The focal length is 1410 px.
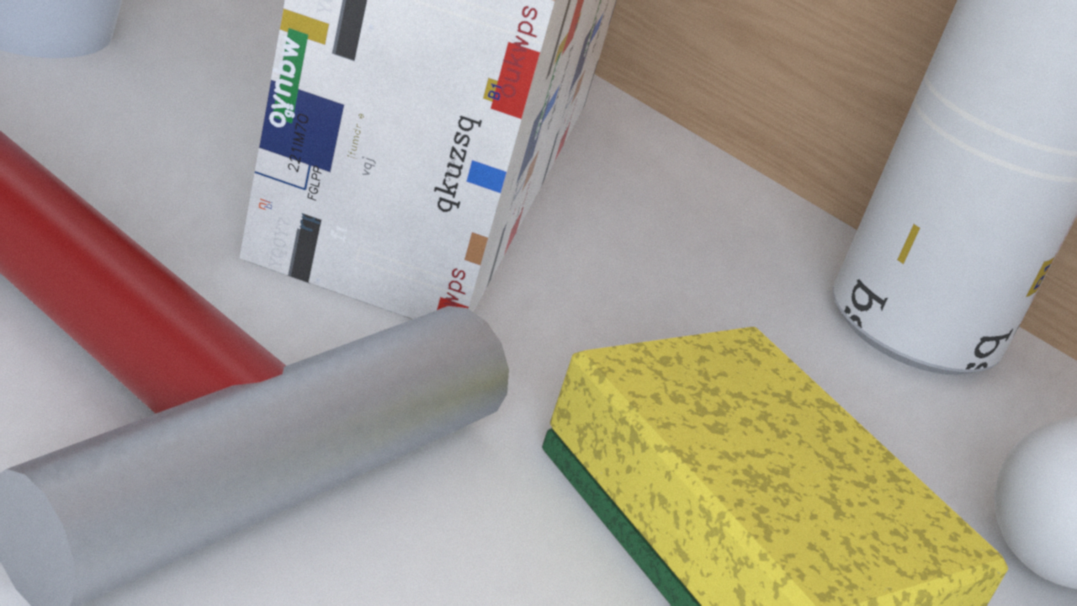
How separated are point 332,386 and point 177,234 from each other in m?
0.102

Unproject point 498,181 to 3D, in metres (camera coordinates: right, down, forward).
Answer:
(-0.009, -0.029, 0.331)

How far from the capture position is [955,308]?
1.269 feet

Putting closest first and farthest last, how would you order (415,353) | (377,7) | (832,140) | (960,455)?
(415,353) < (377,7) < (960,455) < (832,140)

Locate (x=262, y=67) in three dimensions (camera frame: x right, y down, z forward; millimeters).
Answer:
(-90, -76, 457)

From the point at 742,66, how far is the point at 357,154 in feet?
0.634

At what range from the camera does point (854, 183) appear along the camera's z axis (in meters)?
0.468

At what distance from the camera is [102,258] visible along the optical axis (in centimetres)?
29.8

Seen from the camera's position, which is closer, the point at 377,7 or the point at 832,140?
the point at 377,7

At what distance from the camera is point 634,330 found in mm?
379

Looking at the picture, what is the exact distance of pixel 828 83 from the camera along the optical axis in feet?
1.526

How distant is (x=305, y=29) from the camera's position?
1.062 ft

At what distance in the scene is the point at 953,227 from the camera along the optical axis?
1.237 ft

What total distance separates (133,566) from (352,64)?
132 millimetres

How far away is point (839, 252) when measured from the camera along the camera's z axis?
0.453 meters

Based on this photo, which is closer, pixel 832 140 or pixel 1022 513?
pixel 1022 513

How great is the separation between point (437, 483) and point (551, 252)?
116 millimetres

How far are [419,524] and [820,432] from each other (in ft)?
0.293

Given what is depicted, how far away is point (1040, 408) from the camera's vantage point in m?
0.401

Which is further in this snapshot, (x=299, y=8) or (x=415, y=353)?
(x=299, y=8)

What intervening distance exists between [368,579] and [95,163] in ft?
0.536

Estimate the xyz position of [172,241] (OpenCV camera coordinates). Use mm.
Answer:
(-93, -15, 356)

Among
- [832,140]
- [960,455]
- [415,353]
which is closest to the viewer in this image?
[415,353]
